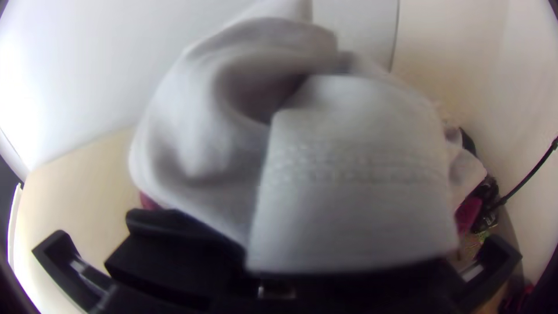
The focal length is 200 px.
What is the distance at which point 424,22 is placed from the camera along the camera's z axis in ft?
1.12

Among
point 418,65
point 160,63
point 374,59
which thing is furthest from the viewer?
point 374,59

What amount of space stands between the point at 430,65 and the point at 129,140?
68.8cm

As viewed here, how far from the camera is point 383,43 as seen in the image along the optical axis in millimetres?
455

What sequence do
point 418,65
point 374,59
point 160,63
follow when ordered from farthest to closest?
point 374,59, point 418,65, point 160,63

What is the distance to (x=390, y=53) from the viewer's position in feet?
1.58

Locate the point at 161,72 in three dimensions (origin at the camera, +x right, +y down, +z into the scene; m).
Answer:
(-0.257, -0.132, 0.368)

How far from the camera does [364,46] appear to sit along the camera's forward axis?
451 millimetres

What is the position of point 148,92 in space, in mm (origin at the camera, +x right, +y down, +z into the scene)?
(-307, -95, 389)

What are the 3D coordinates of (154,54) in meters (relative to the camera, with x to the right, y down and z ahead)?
(-0.260, -0.164, 0.332)

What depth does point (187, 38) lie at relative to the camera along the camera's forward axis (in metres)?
0.33

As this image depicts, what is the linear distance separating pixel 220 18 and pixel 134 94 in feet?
0.89

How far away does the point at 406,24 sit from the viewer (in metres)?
0.39

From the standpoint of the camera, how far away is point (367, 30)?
1.371 feet

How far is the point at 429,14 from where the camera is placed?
315mm

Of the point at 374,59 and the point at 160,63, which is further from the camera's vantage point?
the point at 374,59

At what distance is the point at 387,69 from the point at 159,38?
0.61m

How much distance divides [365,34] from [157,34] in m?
0.48

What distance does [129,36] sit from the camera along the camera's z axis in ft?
0.94

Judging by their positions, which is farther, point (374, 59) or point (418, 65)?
point (374, 59)

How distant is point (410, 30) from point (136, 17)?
2.080ft

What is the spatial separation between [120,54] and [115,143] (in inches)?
7.54
